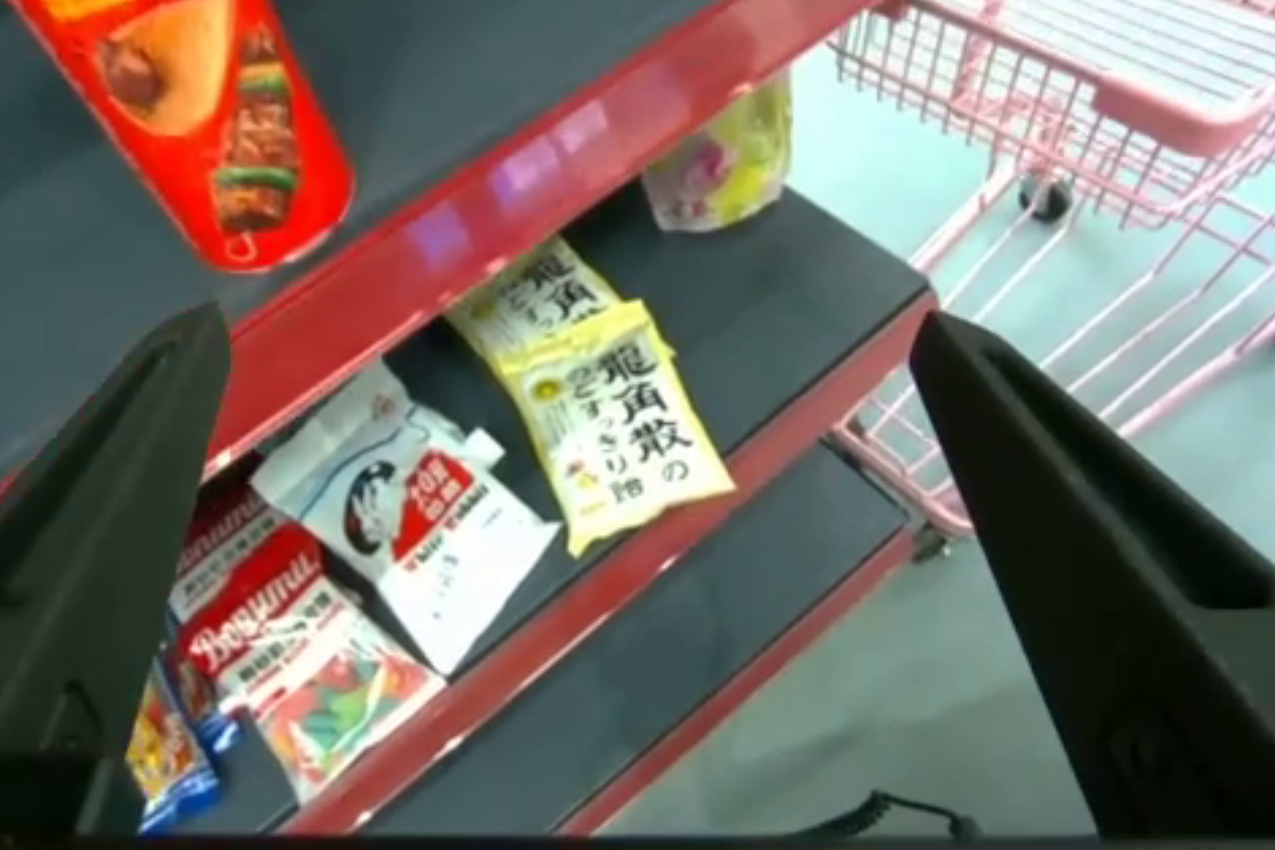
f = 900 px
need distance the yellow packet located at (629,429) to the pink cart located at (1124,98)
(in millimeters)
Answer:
About 389mm
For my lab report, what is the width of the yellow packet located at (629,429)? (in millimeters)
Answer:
About 124mm
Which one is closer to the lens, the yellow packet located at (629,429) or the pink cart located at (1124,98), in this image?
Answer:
The pink cart
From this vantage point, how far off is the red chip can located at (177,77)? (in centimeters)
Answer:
About 25.6cm
